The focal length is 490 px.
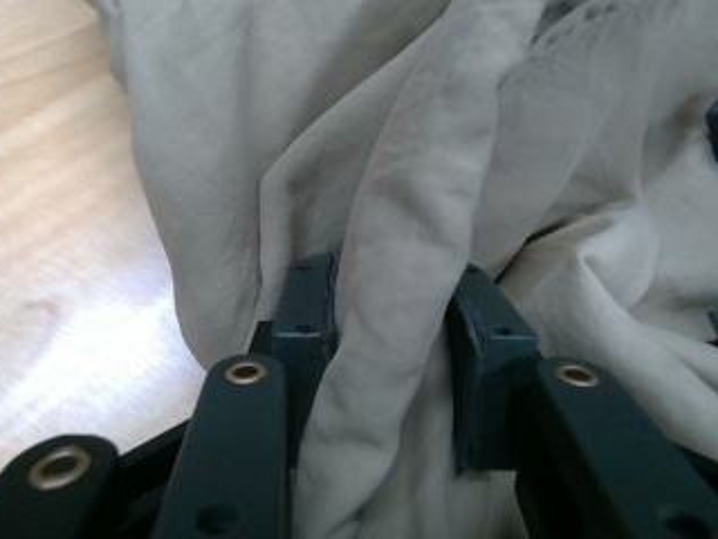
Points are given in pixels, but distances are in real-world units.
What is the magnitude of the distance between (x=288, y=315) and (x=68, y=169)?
3.21 inches

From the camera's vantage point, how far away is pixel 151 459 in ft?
0.204

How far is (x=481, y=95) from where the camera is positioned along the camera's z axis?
8.2 centimetres

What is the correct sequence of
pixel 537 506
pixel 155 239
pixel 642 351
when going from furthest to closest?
pixel 155 239 → pixel 642 351 → pixel 537 506

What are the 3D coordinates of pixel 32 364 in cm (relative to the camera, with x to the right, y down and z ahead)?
(-7.3, 2.1, 10.5)

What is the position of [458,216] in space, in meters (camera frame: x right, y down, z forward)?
(0.017, -0.009, 0.083)

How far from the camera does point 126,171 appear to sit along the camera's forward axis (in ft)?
0.398

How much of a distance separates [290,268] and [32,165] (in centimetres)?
7.8

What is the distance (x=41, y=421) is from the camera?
4.00 inches

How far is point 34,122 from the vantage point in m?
0.124

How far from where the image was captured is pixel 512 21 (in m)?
0.083

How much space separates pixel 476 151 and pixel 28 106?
0.119 meters

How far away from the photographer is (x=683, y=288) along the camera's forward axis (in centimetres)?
10.2

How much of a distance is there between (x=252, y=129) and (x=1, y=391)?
80 millimetres

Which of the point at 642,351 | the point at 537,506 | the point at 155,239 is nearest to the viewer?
the point at 537,506

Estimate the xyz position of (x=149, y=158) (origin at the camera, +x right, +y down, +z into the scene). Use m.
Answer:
(-0.046, -0.024, 0.104)

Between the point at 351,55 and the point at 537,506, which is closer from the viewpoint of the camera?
the point at 537,506

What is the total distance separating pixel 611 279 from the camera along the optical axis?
0.319ft

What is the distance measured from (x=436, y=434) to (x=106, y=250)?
87 mm

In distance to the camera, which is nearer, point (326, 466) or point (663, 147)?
point (326, 466)

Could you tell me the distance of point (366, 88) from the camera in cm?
10.1

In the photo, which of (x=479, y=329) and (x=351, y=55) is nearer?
(x=479, y=329)

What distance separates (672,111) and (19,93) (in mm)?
179
